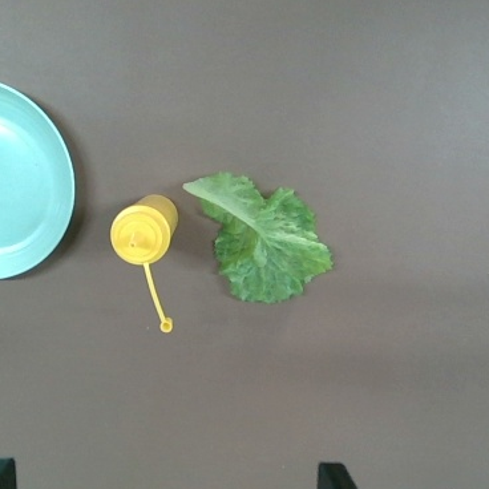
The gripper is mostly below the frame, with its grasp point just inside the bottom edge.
Input: With a tolerance of 40 mm, is the gripper pointed at the yellow bottle?
Output: nope
Input: Need the left-right offset of the lettuce leaf wrt the fingertips. (Unit: millimeters) Number only. Use signs: + is right.
Output: 81
Input: Identify whether the end effector should move up or down in the wrist image to point at the lettuce leaf.
Output: up
Input: Report the depth value at the lettuce leaf. (Unit: millimeters) Number only.
Output: 534
Input: how far do I still have to push forward to be even with the yellow bottle
(Unit: millimeters) Number only.
Output: 242
